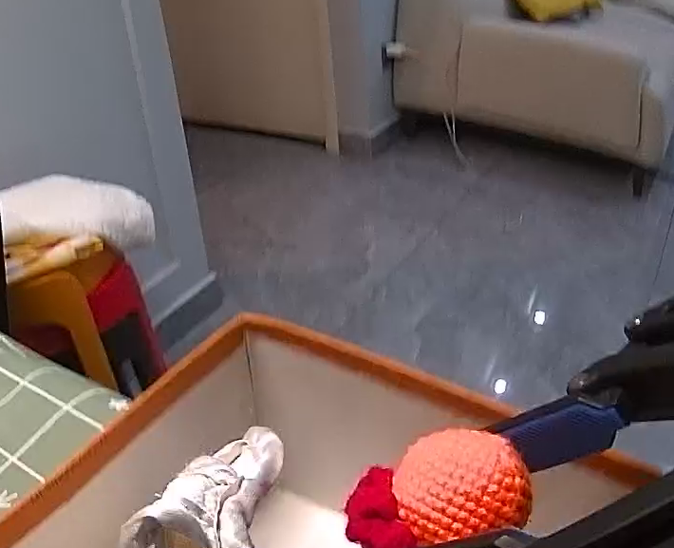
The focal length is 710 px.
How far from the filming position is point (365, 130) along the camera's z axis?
8.112 ft

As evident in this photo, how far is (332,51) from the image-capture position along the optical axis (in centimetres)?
237.1

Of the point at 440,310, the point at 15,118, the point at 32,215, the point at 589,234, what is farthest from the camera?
the point at 589,234

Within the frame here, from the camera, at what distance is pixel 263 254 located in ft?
6.474

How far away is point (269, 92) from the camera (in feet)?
8.549

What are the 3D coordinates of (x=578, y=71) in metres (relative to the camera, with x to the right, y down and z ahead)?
(0.789, -0.662, 2.133)

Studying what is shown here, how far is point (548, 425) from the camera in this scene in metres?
0.194

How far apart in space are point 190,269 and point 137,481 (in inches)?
56.43

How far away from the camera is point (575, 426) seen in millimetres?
189

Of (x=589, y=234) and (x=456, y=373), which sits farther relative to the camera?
(x=589, y=234)

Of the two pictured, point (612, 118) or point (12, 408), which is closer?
point (12, 408)

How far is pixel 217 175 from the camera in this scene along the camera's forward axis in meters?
2.444

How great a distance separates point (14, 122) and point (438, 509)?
116.6cm

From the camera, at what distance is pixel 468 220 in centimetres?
209.9

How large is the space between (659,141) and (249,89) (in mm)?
1485

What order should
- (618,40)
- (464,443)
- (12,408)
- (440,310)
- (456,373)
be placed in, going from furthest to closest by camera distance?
(618,40) → (440,310) → (456,373) → (12,408) → (464,443)

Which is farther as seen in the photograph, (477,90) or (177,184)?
(477,90)

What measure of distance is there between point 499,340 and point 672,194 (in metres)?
1.111

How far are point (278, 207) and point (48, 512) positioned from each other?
1.994m

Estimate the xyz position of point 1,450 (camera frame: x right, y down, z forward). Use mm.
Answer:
(-205, 105, 391)

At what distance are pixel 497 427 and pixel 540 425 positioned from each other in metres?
0.016

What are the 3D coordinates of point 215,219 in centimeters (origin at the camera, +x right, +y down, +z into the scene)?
(-36.9, -16.9, 215.9)

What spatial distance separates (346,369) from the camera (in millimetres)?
291
